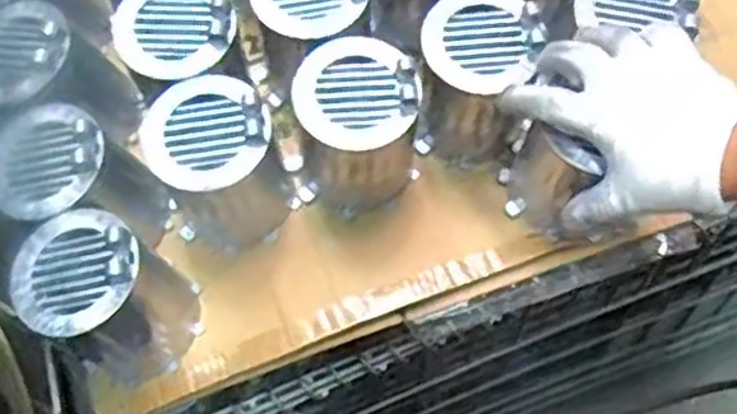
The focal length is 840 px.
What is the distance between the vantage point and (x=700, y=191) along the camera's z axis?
0.476m

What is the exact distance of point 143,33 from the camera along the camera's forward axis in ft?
1.970

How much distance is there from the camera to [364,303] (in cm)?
63.9

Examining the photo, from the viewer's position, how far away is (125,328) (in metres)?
0.558

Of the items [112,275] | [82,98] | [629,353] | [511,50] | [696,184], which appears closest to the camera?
[696,184]

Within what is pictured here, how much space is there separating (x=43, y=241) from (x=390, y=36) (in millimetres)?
312

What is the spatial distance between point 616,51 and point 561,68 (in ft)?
0.124

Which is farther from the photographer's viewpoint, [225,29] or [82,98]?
[82,98]

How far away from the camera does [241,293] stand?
634mm

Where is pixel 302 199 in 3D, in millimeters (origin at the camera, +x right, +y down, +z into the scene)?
(-51, -6, 657)

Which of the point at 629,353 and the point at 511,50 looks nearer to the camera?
the point at 511,50

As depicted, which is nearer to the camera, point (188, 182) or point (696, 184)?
point (696, 184)

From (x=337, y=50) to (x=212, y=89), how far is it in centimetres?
9.1

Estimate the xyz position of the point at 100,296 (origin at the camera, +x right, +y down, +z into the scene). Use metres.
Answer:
(-0.172, 0.057, 0.537)

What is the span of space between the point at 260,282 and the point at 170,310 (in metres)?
0.070

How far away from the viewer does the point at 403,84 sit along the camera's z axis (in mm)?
572

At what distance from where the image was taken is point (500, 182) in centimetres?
66.4

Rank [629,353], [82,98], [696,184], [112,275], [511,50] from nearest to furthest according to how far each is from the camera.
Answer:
[696,184] → [112,275] → [511,50] → [82,98] → [629,353]

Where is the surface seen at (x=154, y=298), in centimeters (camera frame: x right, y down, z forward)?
(-15.0, 6.4, 58.8)

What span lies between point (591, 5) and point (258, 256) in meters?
0.308

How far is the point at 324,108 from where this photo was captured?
0.574m

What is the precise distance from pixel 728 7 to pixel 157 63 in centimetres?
49.6

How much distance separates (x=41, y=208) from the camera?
56.6 centimetres
